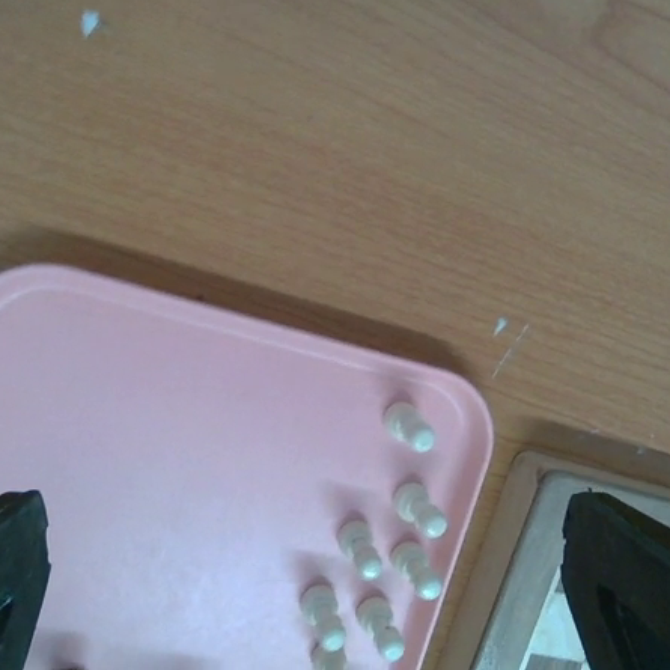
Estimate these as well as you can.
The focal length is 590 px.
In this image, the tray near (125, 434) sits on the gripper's left.
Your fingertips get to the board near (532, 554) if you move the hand 100 millimetres right, 131 millimetres down and 118 millimetres forward.
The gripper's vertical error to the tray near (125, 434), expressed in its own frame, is 67 millimetres down.
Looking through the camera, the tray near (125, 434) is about 230 millimetres away.
